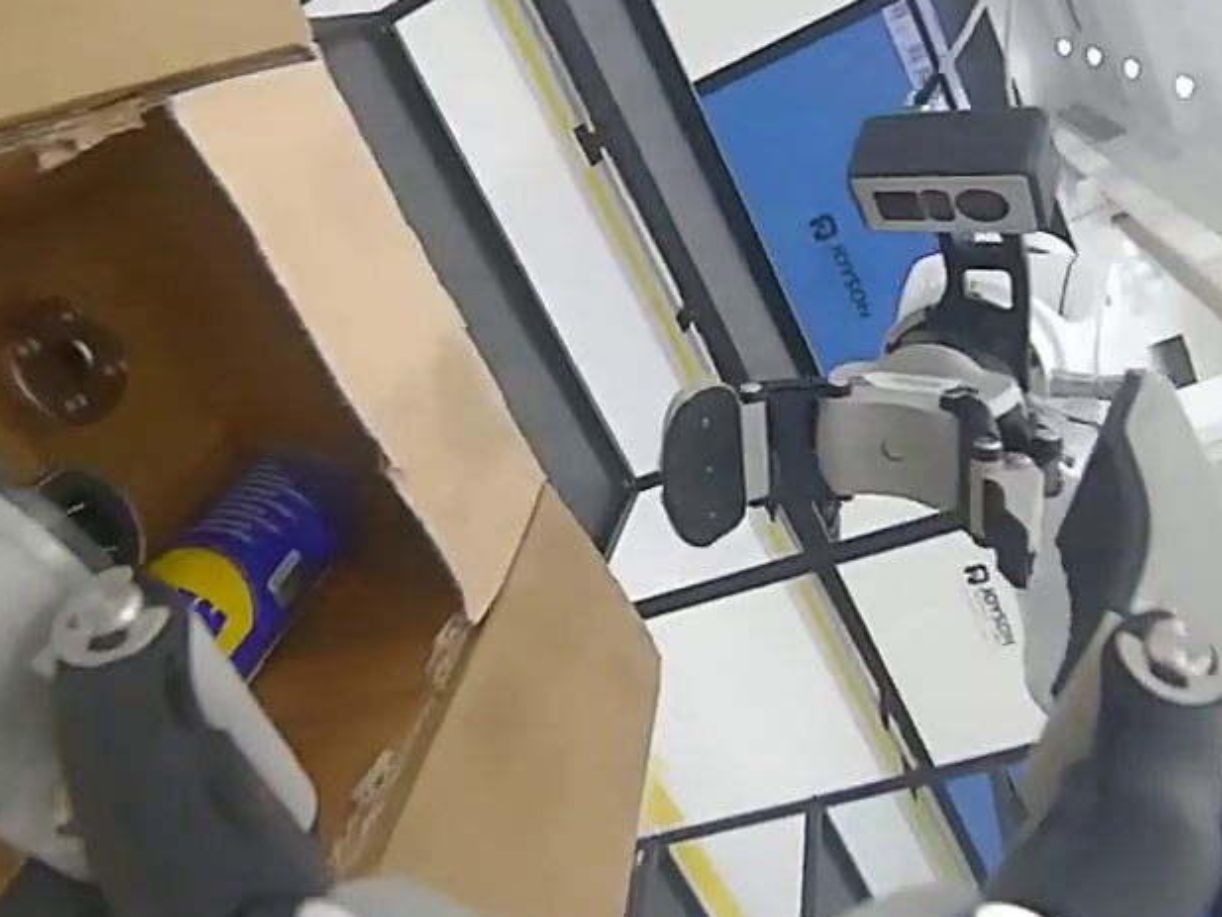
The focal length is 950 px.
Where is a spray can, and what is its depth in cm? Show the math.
Position in the image: (252, 561)
Opposite edges: (218, 496), (308, 591)
Size in the image = √((308 - 218)² + (591 - 496)²) = 131 px
Physical size ≈ 5.9 cm
Distance from the camera = focal length × physical size / size in the image = 950 × 5.9 / 131 = 42.8 cm
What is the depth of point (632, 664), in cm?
47.4
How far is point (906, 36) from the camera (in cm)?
286.7
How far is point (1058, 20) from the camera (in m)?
5.995
